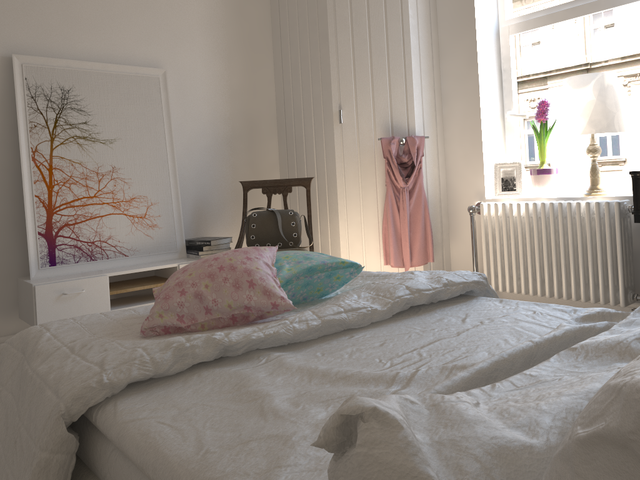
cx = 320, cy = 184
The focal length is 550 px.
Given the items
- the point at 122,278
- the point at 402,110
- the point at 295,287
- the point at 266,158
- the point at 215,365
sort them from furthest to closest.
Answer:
the point at 266,158
the point at 402,110
the point at 122,278
the point at 295,287
the point at 215,365

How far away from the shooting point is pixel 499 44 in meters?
3.61

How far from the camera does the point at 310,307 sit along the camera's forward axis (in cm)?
152

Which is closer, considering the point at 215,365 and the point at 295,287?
the point at 215,365

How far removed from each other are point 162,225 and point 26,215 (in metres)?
0.73

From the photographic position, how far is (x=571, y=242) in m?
2.87

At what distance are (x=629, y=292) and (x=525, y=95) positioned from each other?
53.1 inches

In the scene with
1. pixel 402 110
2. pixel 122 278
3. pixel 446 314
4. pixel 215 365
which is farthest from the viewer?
pixel 402 110

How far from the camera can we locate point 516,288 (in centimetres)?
312

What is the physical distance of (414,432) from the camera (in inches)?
22.0

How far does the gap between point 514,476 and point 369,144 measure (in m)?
3.03

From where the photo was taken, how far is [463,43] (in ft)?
11.5

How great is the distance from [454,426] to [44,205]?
2.77m

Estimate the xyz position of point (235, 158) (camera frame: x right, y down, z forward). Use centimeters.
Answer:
(-58, -18, 374)

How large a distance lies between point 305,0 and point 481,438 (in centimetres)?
347

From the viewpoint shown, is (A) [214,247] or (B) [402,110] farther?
(B) [402,110]

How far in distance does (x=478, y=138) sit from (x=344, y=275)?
210 centimetres

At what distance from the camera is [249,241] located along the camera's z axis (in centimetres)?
314

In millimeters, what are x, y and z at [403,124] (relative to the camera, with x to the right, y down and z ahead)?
(527, -382, 3483)

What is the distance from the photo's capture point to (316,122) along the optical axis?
365 centimetres

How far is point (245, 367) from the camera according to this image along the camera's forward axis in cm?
108

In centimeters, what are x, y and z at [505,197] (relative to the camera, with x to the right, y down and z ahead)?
(114, 8, 337)

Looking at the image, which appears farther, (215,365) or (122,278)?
(122,278)
